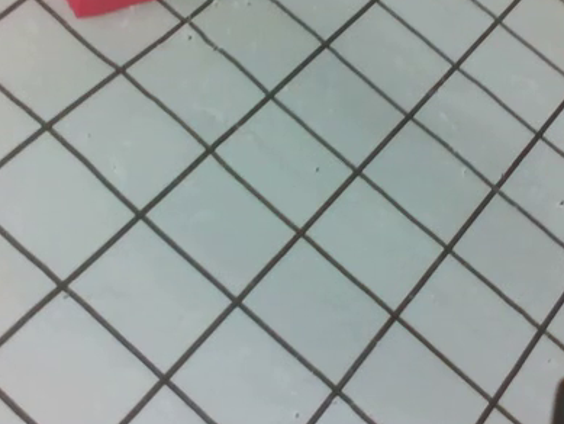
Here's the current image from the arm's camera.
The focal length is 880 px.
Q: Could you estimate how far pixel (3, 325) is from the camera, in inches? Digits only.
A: 11
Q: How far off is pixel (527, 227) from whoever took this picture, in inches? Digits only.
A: 14
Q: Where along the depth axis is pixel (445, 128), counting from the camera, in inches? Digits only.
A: 15
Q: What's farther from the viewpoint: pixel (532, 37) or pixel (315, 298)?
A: pixel (532, 37)
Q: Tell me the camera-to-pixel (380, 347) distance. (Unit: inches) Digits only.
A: 13
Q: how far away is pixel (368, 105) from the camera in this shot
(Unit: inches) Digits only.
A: 14
